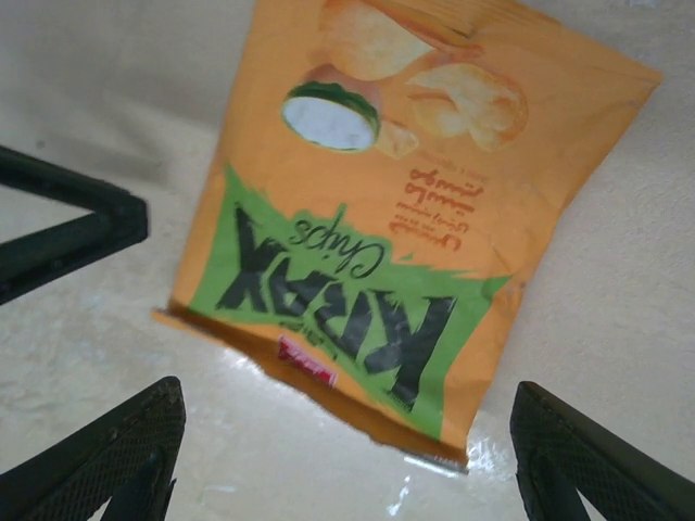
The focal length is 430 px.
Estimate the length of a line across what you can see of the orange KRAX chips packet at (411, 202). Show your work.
True size ~ 14.2 cm
Endpoints: (226, 110), (537, 266)
Size in the image = sqrt((537 - 226)**2 + (266 - 110)**2) = 348 px
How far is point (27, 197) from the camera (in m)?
0.241
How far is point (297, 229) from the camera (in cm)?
17.0
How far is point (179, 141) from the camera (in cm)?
21.3
